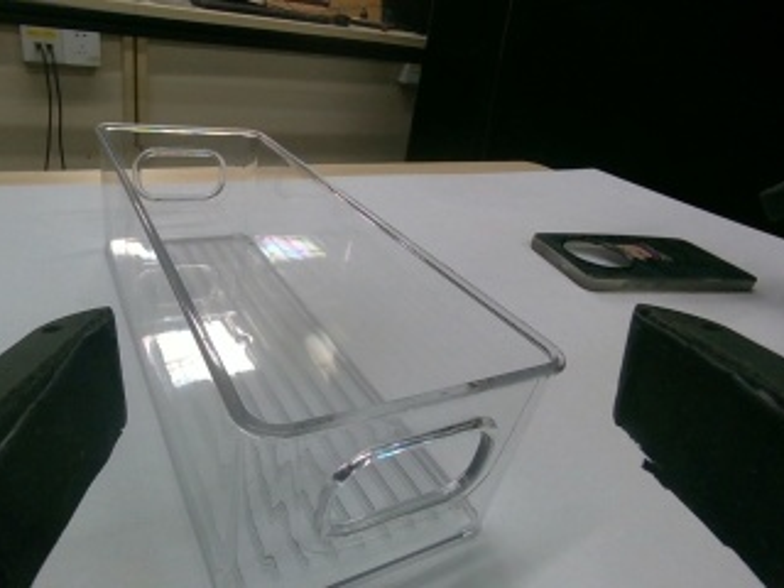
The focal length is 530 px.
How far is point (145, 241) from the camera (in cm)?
18.8
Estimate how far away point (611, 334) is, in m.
0.33
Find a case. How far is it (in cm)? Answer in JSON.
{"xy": [344, 373], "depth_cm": 25.2}
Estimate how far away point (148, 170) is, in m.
0.34
